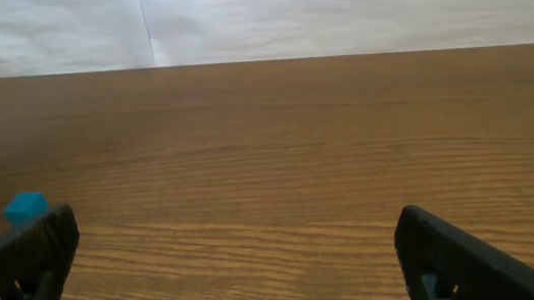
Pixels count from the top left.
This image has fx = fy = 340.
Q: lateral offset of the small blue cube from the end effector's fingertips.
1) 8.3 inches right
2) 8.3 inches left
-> 2
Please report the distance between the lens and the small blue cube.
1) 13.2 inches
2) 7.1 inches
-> 1
